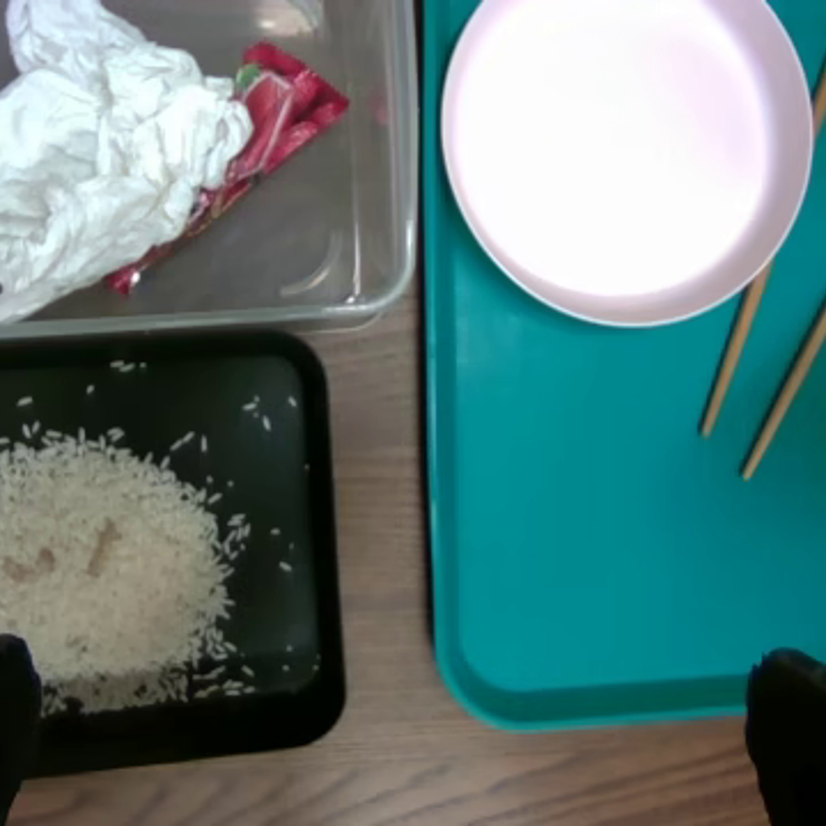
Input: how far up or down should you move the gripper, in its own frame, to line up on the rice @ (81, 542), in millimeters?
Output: The gripper's vertical error to the rice @ (81, 542), expressed in its own frame, is 136 millimeters down.
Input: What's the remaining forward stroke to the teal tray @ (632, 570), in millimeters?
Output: Around 243 millimeters to go.
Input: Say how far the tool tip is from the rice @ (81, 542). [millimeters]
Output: 296 millimeters from the fingertips.
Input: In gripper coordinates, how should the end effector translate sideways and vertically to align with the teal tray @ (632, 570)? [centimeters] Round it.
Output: It's 12 centimeters to the right and 17 centimeters down in the gripper's frame.
